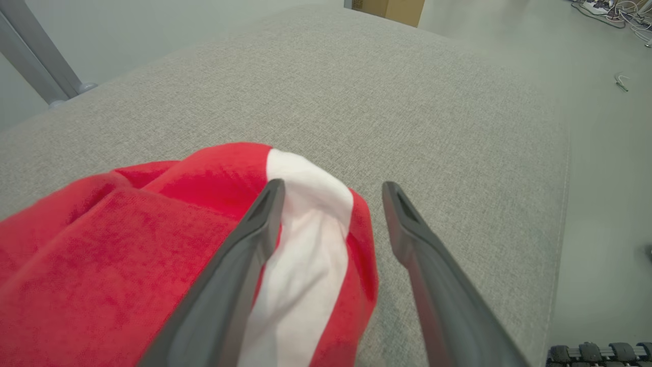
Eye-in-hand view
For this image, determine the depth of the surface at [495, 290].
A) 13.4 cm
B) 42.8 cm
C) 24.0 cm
A) 13.4 cm
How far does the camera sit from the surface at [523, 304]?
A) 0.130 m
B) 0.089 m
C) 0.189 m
A) 0.130 m
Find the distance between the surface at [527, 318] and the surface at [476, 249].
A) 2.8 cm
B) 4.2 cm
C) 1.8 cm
B) 4.2 cm
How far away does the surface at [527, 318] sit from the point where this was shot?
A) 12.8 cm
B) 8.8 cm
A) 12.8 cm
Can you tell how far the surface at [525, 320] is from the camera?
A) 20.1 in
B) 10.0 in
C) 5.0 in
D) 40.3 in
C) 5.0 in
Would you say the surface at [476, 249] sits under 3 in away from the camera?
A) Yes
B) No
B) No
